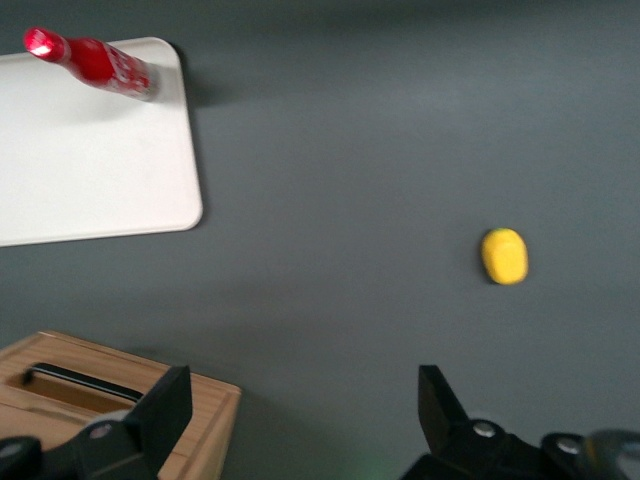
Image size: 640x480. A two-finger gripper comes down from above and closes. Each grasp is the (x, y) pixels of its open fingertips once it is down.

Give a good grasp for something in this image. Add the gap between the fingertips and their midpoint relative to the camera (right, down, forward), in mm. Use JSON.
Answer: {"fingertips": [[53, 88], [87, 24]], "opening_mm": 76, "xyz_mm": [-263, -190, 394]}

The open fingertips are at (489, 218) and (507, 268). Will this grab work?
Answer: No

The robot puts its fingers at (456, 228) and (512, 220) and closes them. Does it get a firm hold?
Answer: No

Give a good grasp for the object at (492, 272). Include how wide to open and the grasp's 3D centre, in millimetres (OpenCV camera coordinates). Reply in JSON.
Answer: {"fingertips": [[471, 255], [528, 247]], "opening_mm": 81, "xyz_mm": [250, 16, 547]}

